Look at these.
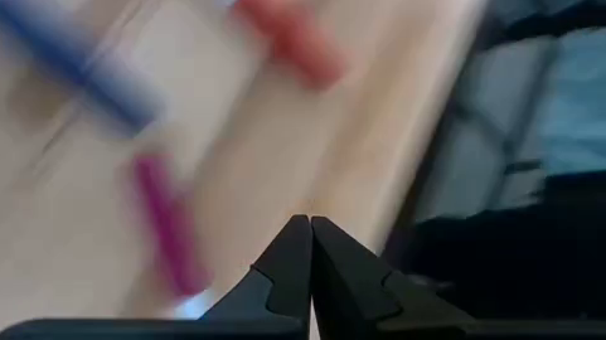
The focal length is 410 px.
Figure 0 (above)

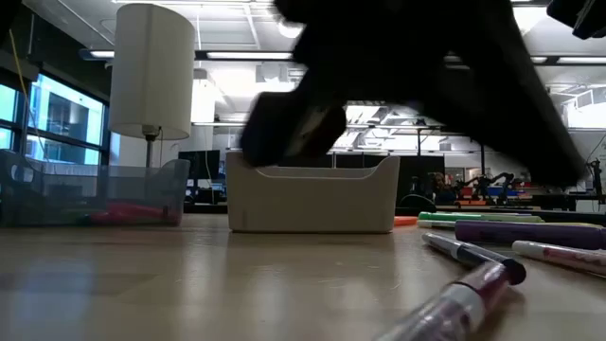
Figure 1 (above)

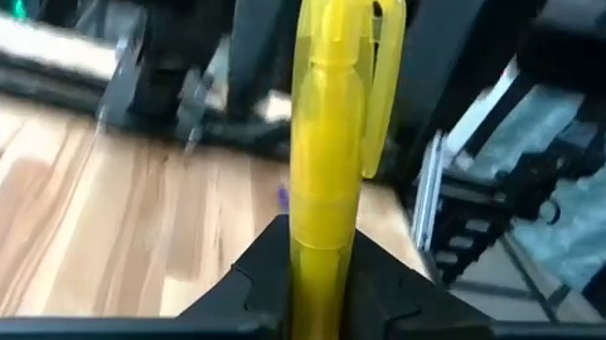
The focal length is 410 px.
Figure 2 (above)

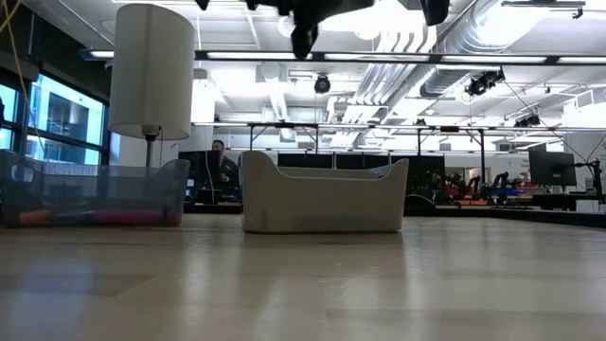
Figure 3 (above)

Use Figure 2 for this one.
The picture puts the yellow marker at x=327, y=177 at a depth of 71 mm.
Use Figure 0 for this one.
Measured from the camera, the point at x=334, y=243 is 88 mm away.
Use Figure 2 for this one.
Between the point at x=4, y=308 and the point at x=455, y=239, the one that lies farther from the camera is the point at x=455, y=239.
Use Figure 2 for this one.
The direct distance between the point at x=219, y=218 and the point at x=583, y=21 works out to 388 mm.
